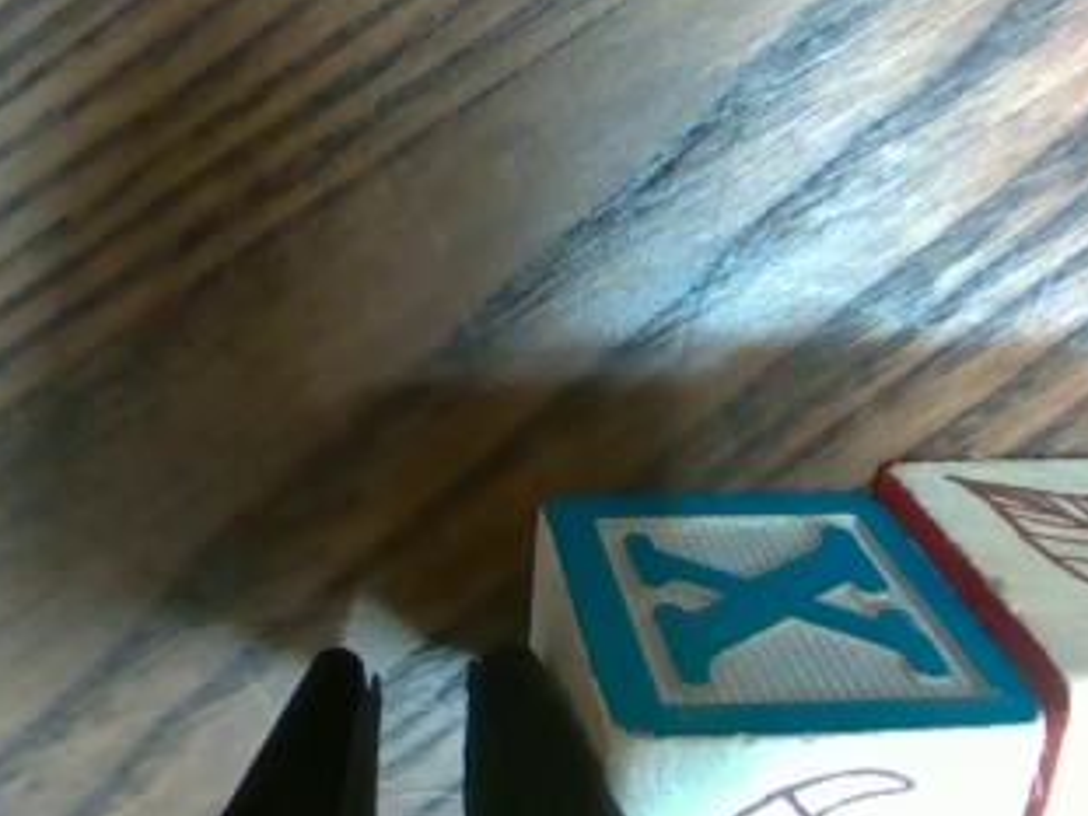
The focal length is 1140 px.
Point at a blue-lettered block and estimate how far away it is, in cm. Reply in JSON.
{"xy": [802, 702], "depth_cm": 7.3}
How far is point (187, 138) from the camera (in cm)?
8.5
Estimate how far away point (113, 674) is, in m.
0.103
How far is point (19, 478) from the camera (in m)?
0.095
